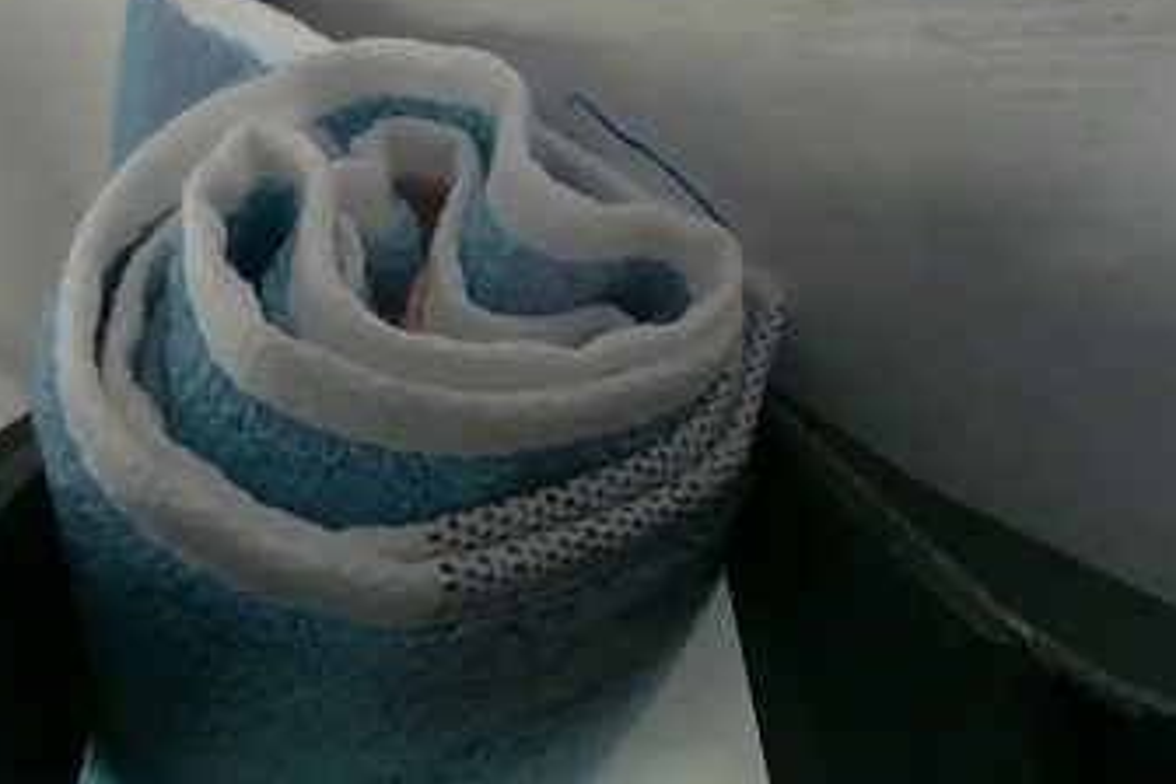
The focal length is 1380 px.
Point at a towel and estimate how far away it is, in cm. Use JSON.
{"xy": [400, 393], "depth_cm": 10.5}
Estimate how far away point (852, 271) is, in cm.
13.4
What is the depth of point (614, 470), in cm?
11.2
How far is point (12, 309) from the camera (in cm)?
27.7
